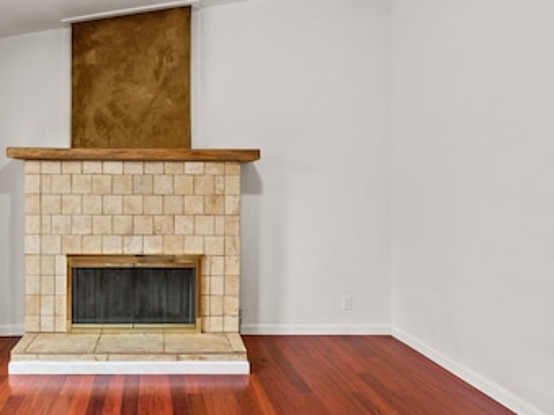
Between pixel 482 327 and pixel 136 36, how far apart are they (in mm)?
3244

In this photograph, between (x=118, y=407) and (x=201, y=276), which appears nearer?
(x=118, y=407)

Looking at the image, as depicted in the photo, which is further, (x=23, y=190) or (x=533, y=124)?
(x=23, y=190)

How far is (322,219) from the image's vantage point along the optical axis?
187 inches

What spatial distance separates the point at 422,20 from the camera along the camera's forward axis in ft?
14.0

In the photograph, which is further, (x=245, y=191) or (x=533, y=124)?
(x=245, y=191)

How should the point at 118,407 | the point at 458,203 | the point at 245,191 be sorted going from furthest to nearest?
the point at 245,191
the point at 458,203
the point at 118,407

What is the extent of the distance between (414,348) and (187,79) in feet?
9.07

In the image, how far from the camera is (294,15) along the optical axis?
466 cm

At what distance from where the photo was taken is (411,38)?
175 inches

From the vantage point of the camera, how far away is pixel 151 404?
314 centimetres

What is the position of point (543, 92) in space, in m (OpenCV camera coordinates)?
(1.36, -0.61, 3.10)

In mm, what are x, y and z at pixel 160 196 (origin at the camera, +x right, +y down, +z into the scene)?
(-900, -82, 4147)

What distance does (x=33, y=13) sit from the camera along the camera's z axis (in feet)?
12.4

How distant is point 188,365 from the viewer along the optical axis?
3725mm

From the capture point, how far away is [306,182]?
4.71 metres

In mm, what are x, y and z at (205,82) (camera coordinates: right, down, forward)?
(-610, -1052, 4529)

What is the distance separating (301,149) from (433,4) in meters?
1.46

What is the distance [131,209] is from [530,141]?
8.68ft

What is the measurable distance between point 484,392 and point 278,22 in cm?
312

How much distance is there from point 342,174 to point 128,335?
2.19 metres

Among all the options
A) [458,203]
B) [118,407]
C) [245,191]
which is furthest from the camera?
[245,191]

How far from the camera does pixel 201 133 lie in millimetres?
4540
